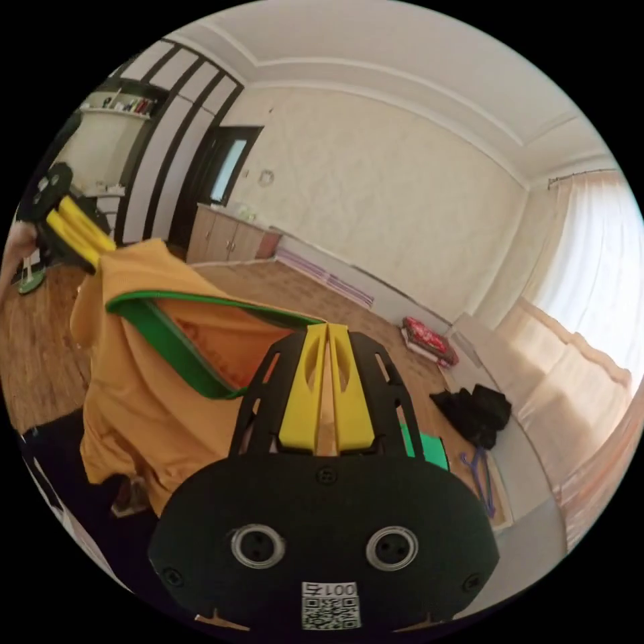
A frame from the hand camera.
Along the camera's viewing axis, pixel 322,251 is 2.1 meters out.
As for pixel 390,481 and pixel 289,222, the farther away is pixel 289,222.
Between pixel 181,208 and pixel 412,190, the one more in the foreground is pixel 412,190.
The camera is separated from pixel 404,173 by 1.6 meters.
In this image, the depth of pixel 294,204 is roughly 2.0 meters.
